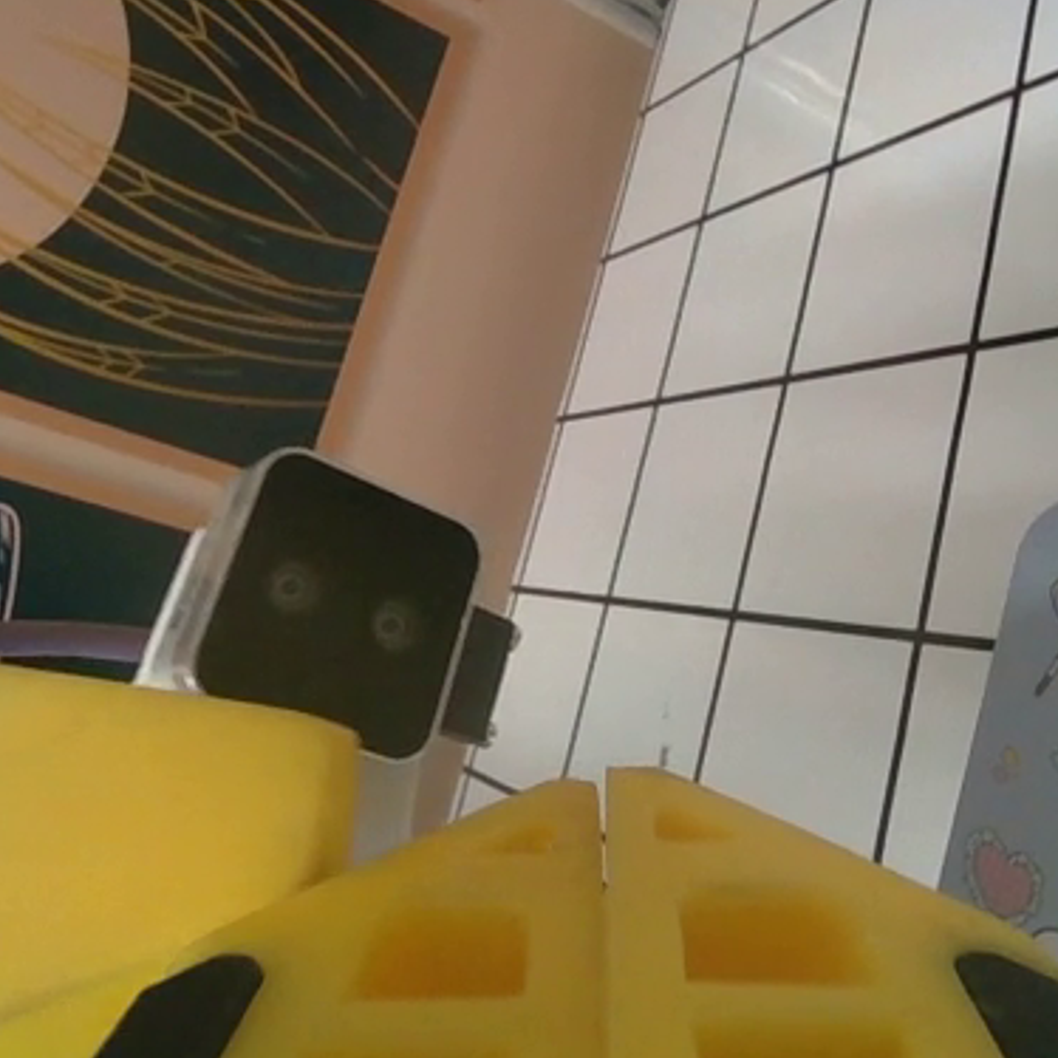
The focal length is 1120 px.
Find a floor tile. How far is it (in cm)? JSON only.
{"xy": [867, 439], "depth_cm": 41.0}
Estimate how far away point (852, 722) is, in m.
0.371
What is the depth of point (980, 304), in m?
0.383
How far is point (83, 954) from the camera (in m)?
0.071
